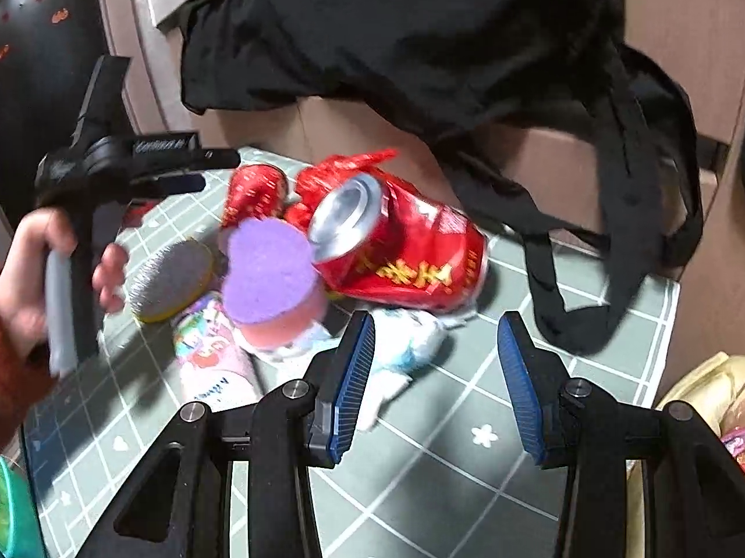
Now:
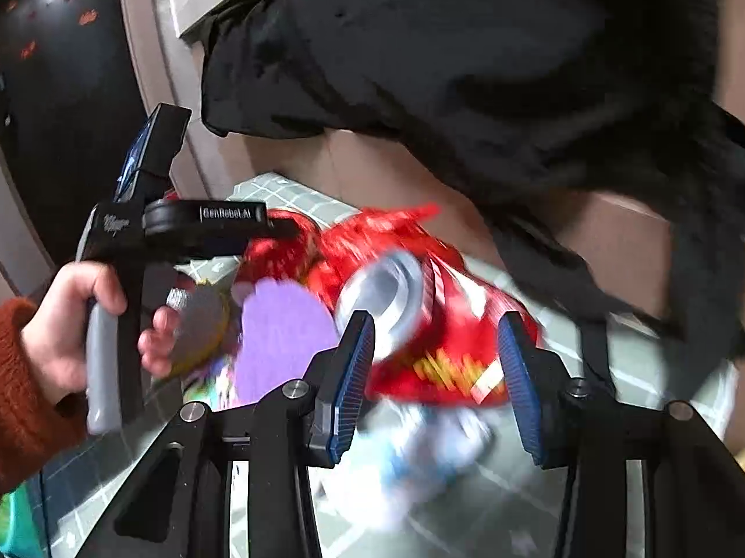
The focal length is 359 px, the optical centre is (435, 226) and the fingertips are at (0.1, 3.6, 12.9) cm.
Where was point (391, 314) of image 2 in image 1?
[353, 218]
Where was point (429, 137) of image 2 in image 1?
[387, 89]
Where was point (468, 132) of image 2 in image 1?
[418, 82]
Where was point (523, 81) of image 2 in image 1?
[460, 36]
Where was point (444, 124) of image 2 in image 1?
[398, 76]
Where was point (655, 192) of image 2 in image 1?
[579, 122]
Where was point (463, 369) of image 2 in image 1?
[419, 273]
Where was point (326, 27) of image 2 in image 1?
[299, 5]
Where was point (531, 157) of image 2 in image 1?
[471, 98]
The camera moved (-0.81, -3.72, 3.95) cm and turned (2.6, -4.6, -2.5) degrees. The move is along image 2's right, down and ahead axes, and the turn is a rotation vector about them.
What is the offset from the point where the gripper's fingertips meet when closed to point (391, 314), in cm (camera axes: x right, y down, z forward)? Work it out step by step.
Same point in image 1: (353, 218)
Lens distortion: small
Without the rotation = (353, 218) rotated by (-2.6, 4.6, 2.5) degrees = (383, 231)
Parallax in y = 231 - 314 = -83 px
Pixels from centre = 231 - 226 = 5 px
Depth = (focal length * move down - pixels from centre * move ahead) / parallax = (359 * (-3.72) - 5 * 3.95) / (-83) = (-1335.48 - 19.75) / (-83) = -1355.23 / (-83) = 16.3 cm
Right of the camera = (x - centre x) * depth / focal length = (391 - 435) * 16.3 / 359 = -2.0 cm
Down from the camera = (y - centre y) * depth / focal length = (314 - 226) * 16.3 / 359 = 4.0 cm
From the fingertips = (right, down, depth) - fingertips = (-2.0, 4.0, 16.3) - (0.1, 3.6, 12.9) = (-2.1, 0.4, 3.4) cm
Between the fingers? no
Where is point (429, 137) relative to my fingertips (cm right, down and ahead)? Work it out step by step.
Same point in image 1: (387, 89)
Lens distortion: too large to triangulate
Estimated depth ~ 21.7 cm
Right of the camera = (x - centre x) * depth / focal length = (429 - 435) * 21.7 / 359 = -0.4 cm
Down from the camera = (y - centre y) * depth / focal length = (137 - 226) * 21.7 / 359 = -5.4 cm
From the fingertips = (right, down, depth) - fingertips = (-0.4, -5.4, 21.7) - (0.1, 3.6, 12.9) = (-0.5, -9.0, 8.8) cm
Between the fingers? no
